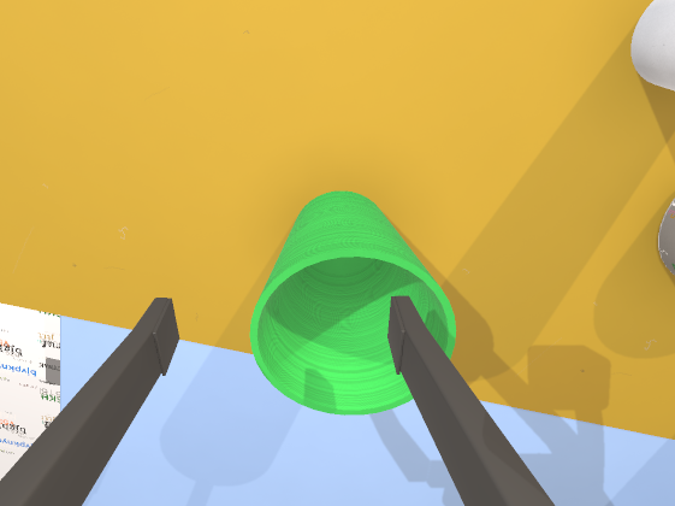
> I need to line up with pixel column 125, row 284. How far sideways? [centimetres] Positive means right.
-11.0
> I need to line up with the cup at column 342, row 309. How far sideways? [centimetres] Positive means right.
2.9
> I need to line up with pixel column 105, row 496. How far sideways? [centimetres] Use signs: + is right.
-16.4
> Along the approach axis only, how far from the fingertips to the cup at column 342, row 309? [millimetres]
74
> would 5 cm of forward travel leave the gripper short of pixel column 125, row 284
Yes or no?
yes
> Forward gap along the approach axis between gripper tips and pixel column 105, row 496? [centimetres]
10.3
